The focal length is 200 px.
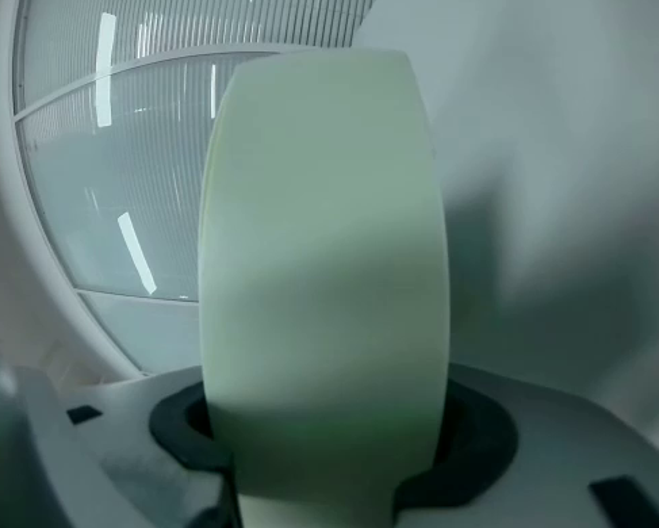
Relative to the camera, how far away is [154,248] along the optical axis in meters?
0.742

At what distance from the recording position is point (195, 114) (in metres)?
0.483

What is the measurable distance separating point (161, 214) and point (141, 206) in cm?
9.8

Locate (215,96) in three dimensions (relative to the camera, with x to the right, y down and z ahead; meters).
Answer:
(-0.351, -0.509, 0.465)

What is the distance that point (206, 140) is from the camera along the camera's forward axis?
539mm

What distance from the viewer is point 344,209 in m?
0.058

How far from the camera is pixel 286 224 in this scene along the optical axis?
0.190ft

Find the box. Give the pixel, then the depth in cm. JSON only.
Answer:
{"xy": [321, 266], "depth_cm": 5.8}

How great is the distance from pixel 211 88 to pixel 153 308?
1.131 m

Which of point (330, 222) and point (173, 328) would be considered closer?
point (330, 222)

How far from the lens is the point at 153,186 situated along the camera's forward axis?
1.932ft

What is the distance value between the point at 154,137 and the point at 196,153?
17.2cm

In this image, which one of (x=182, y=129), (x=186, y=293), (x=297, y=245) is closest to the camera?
(x=297, y=245)

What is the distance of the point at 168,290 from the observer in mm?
886

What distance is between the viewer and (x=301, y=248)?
0.058 meters

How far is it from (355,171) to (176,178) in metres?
0.819

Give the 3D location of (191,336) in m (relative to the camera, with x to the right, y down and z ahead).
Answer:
(-0.866, 0.464, 1.113)

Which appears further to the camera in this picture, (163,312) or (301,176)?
(163,312)
